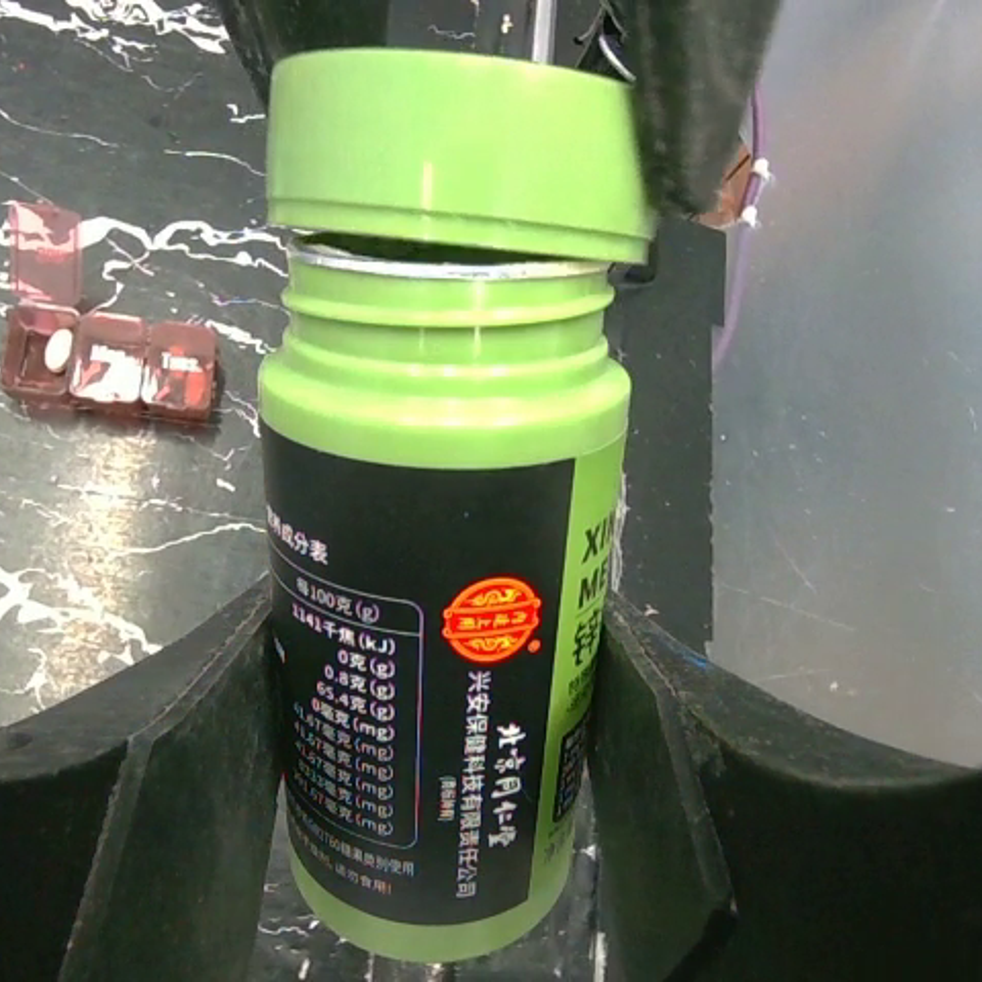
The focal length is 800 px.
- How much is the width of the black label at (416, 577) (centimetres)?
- 3.6 cm
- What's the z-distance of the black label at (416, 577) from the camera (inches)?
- 3.6 in
